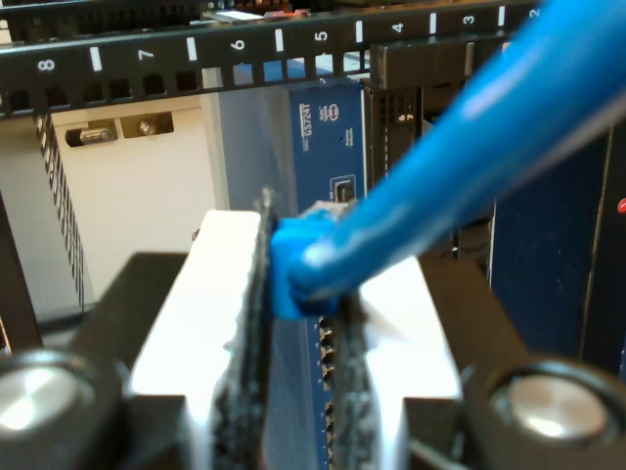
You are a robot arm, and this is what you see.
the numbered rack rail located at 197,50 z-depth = 30.6 cm
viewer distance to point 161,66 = 30.3 cm
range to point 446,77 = 33.5 cm
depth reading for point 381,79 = 32.5 cm
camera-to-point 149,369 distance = 6.8 cm
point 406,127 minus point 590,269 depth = -10.6 cm
